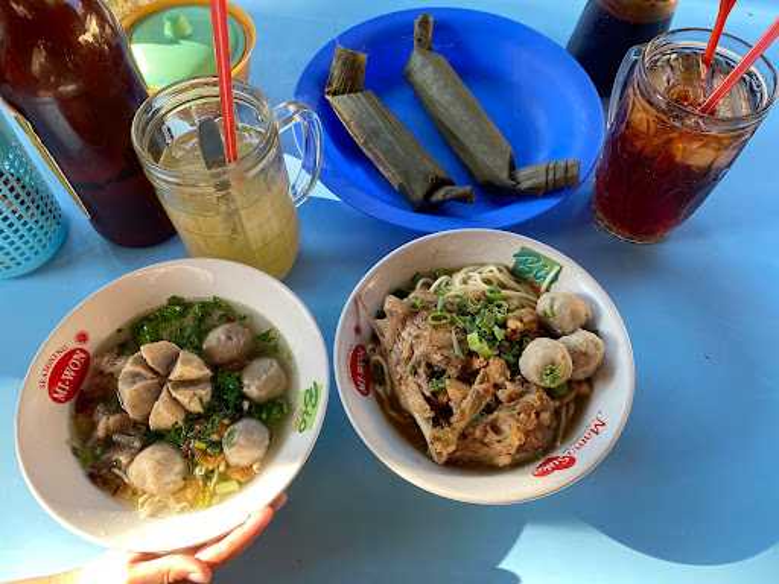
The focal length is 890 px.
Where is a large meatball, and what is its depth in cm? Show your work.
Position in the image: (137, 388)
Opposite edges: (136, 353), (140, 420)
Size in the image = √((140 − 136)² + (420 − 353)²) = 67 px
Actual size ≈ 3.8 cm
Depth = focal length × actual size ÷ size in the image = 890 × 3.8 ÷ 67 = 50.5 cm
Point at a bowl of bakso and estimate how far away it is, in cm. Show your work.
Position in the image: (172, 405)
Opposite edges: (35, 496), (309, 314)
Size in the image = √((309 − 35)² + (496 − 314)²) = 329 px
Actual size ≈ 18.9 cm
Depth = focal length × actual size ÷ size in the image = 890 × 18.9 ÷ 329 = 51.1 cm
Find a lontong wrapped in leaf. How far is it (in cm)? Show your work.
Position in the image: (473, 123)
Opposite edges: (411, 53), (540, 193)
Size in the image = √((540 − 411)² + (193 − 53)²) = 190 px
Actual size ≈ 13.9 cm
Depth = focal length × actual size ÷ size in the image = 890 × 13.9 ÷ 190 = 65.1 cm
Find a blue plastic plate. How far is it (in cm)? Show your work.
Position in the image: (502, 90)
Opposite edges: (302, 99), (600, 105)
Size in the image = √((600 − 302)² + (105 − 99)²) = 298 px
Actual size ≈ 22.4 cm
Depth = focal length × actual size ÷ size in the image = 890 × 22.4 ÷ 298 = 66.9 cm
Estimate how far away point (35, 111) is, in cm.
51.0
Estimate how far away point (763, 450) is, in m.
0.55
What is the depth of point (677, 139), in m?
0.55
